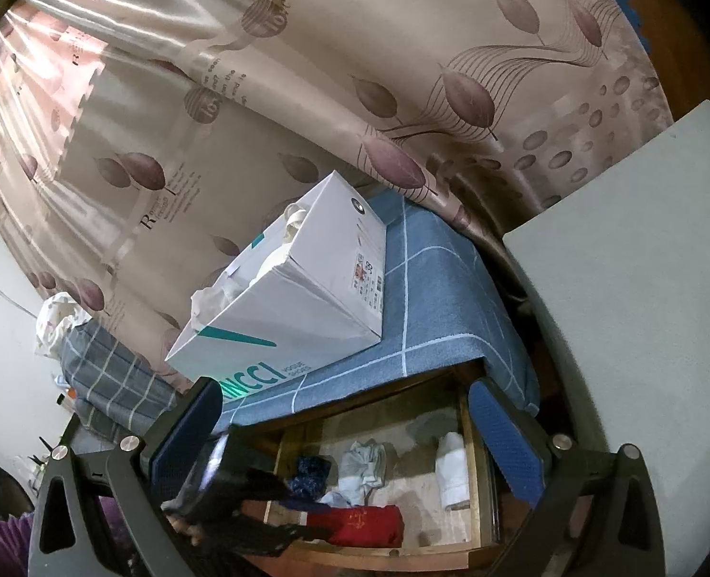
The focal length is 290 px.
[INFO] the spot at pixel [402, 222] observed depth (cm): 40.5
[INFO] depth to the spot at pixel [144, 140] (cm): 45.3
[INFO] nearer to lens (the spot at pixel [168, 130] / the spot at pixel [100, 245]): spot at pixel [168, 130]
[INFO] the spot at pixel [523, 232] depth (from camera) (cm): 26.7
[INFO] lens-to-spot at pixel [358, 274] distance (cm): 28.7
